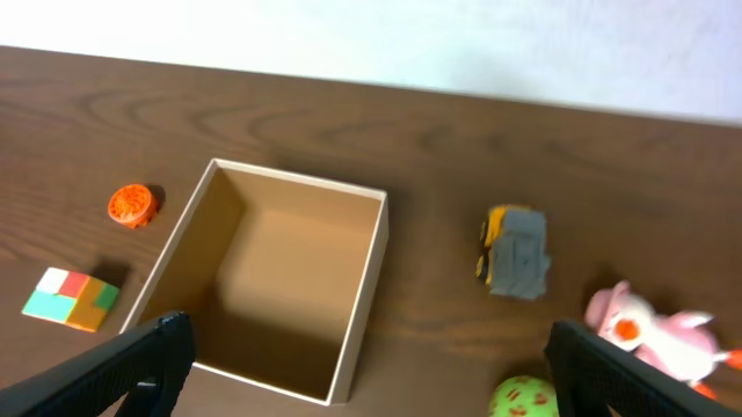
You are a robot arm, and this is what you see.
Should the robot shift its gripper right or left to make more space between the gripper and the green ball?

left

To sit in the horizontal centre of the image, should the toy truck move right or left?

left

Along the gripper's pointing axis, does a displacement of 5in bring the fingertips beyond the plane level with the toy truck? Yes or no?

no

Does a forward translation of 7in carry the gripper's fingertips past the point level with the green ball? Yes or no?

yes

